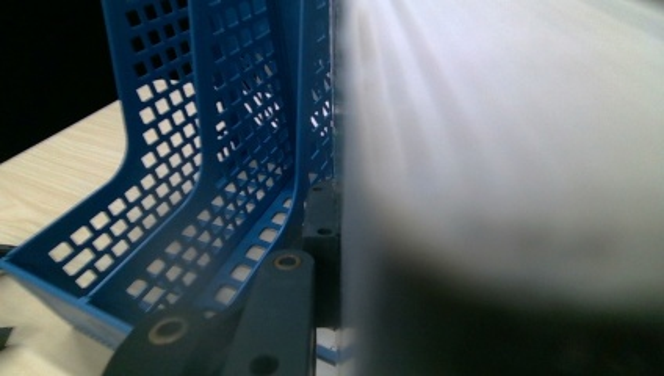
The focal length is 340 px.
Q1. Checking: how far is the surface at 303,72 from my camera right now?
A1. About 20.1 cm from the camera.

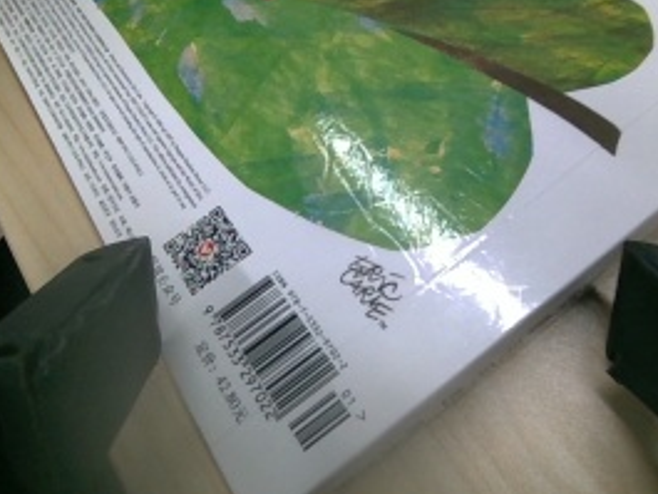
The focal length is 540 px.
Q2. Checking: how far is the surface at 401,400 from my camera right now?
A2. About 8.3 cm from the camera.

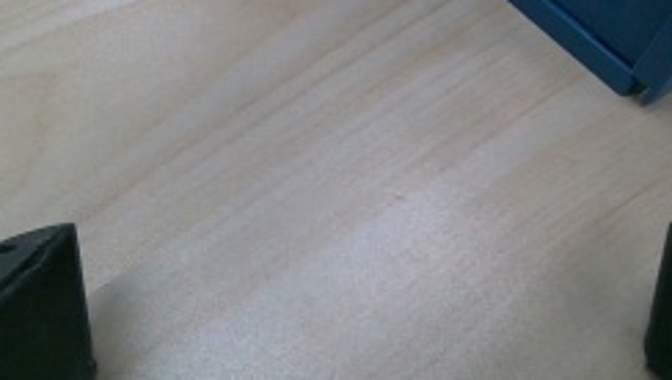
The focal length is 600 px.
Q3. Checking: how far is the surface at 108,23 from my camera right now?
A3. About 13.5 cm from the camera.

